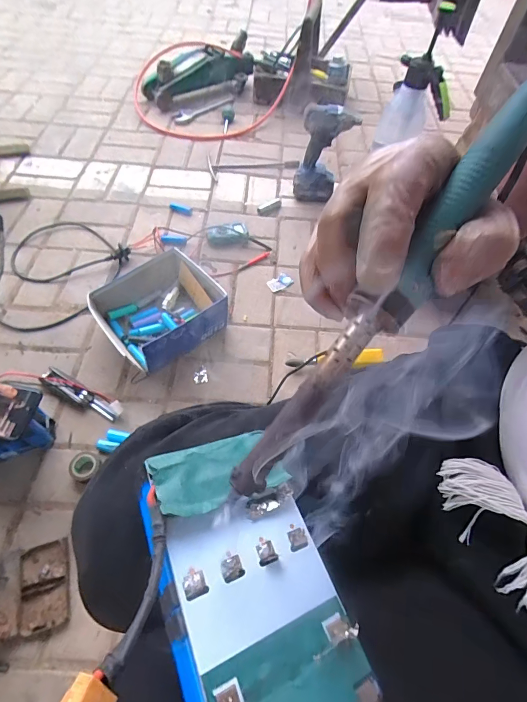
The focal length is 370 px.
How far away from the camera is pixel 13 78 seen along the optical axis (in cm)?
139.5

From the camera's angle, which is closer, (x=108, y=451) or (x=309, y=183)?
(x=108, y=451)

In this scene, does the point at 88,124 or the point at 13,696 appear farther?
the point at 88,124

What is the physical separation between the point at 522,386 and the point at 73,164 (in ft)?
4.191

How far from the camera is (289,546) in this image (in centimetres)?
18.5

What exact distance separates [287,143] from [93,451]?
44.68 inches

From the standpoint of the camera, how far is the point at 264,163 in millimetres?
1180

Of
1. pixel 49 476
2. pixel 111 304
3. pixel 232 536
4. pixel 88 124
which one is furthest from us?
pixel 88 124

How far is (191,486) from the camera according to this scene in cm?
18.4

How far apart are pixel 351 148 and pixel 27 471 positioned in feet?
4.199

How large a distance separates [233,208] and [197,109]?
54.4 centimetres

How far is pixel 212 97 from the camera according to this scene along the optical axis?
1.353 meters

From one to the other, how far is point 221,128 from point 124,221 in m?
0.546

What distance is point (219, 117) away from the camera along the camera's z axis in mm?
1287

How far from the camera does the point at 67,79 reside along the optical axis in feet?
4.552

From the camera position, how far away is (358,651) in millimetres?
162

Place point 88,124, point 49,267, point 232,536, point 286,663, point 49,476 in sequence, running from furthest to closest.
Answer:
point 88,124
point 49,267
point 49,476
point 232,536
point 286,663

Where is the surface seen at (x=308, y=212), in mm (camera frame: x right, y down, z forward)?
(129, -399, 1059)

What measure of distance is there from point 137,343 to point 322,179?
695 millimetres

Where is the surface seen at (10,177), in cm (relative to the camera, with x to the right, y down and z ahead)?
(-73.2, -50.4, 107.0)

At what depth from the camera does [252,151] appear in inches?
47.52

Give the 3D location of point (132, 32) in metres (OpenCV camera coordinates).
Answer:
(-0.613, -1.488, 1.722)

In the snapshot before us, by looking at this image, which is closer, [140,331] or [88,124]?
[140,331]
